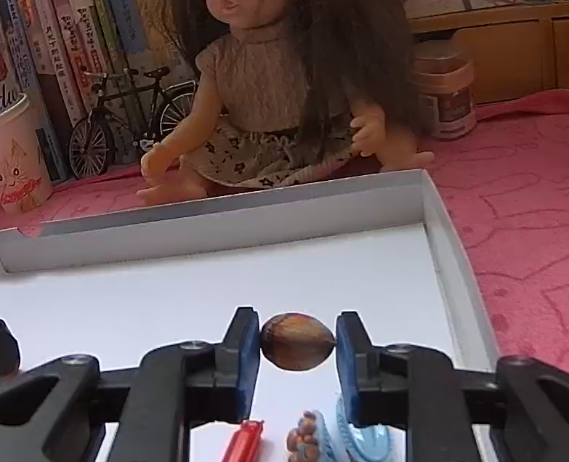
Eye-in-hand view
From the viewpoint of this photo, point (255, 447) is 0.19 metres away.
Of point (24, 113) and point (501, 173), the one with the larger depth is point (24, 113).
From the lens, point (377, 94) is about 0.37 metres away.
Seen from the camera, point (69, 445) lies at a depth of 0.07 metres.
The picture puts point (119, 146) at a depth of 0.51 metres.
